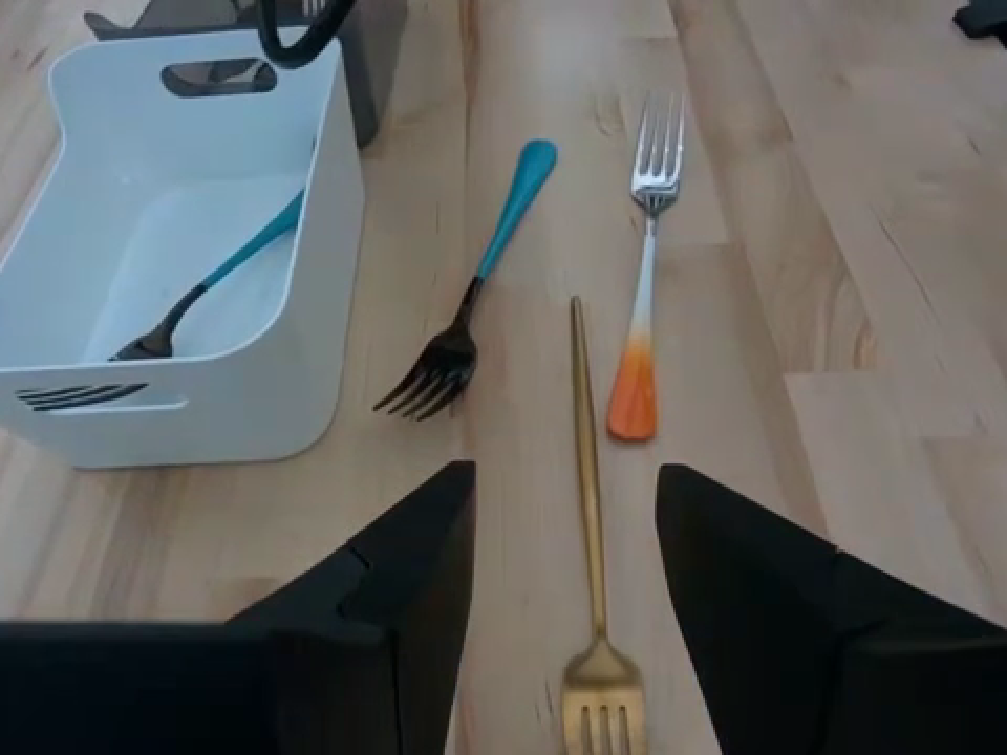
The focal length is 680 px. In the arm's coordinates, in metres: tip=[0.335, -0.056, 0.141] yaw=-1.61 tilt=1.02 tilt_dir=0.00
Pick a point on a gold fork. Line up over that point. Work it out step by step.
Gold fork: pixel (590, 548)
Spot straight below the gripper: (572, 717)
Gap right in the picture ≈ 0.010 m
Gap up in the picture ≈ 0.056 m
Picture right, in the arm's axes = (cos(yaw), sin(yaw)) = (cos(-1.61), sin(-1.61)) = (-0.039, -0.999)
Picture up, in the arm's axes = (-sin(yaw), cos(yaw)) = (0.999, -0.039)
Move = gap right * picture right + gap up * picture up = 0.010 * (-0.039, -0.999) + 0.056 * (0.999, -0.039) = (0.056, -0.012) m
New position = tip + move = (0.335, -0.056) + (0.056, -0.012) = (0.391, -0.068) m
Distance to move = sqrt(0.056^2 + (-0.012)^2) = 0.057 m
Lined up to begin with (within 0.02 m)? 0.057 >= 0.02, so no
